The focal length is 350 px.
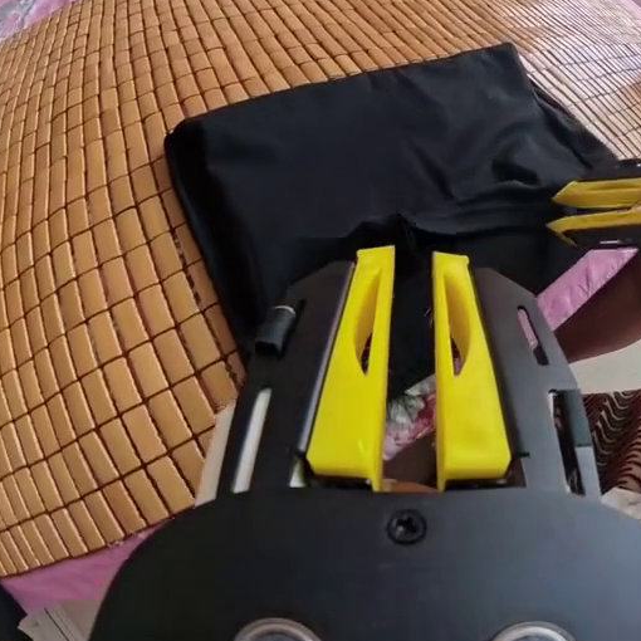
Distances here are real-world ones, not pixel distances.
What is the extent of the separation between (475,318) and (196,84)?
47.5cm

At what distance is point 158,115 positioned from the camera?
0.379m

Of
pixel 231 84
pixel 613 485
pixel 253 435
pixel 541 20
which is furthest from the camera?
pixel 541 20

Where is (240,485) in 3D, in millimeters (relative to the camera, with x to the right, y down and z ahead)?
(-17, 33, 69)

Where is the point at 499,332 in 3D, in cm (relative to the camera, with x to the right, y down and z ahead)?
(4.5, 0.4, 8.2)

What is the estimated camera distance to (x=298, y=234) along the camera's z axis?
1.071 feet

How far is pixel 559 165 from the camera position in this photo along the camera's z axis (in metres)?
0.352

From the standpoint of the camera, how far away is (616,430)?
1.052 feet

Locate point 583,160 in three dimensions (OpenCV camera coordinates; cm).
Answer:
(34.8, -20.9, 34.9)

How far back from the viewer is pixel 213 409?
0.295 metres

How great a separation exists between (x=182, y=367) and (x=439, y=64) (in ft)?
1.641

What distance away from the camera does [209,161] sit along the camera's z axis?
13.45 inches

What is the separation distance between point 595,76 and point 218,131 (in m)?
0.685

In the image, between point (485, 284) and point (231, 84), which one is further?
point (231, 84)

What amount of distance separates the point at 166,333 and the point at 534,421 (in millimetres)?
305

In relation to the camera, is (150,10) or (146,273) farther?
(150,10)

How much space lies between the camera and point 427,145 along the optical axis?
35.8 cm

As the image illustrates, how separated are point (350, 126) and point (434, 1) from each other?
42.6 centimetres

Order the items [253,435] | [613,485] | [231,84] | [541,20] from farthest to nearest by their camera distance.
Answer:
[541,20] > [231,84] > [613,485] > [253,435]

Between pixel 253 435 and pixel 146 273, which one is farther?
pixel 146 273

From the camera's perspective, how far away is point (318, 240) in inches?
12.75

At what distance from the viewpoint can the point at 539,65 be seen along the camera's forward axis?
419mm

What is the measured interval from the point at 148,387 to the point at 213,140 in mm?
252
